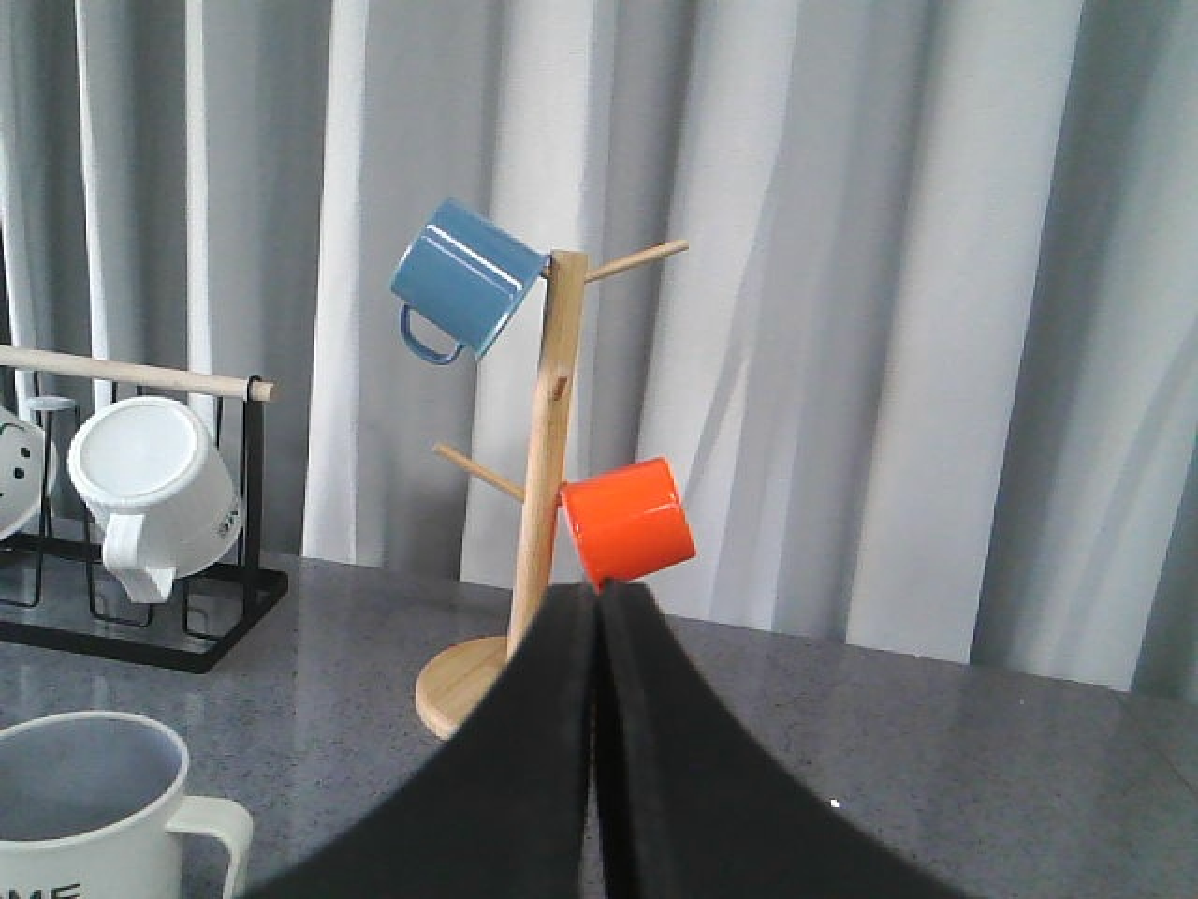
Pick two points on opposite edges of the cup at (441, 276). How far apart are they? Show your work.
Physical size ≈ 6.7 cm
Edge pixels: (405, 251), (506, 322)
Size in the image = √((506 - 405)² + (322 - 251)²) = 123 px
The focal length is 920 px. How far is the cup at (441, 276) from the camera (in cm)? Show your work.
Distance from the camera = focal length × physical size / size in the image = 920 × 6.7 / 123 = 50.1 cm
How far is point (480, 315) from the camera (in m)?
0.510
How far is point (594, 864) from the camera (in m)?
0.390
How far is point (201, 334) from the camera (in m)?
0.735
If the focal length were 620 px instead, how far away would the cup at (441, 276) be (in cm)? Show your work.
Distance from the camera = focal length × physical size / size in the image = 620 × 6.7 / 123 = 33.8 cm
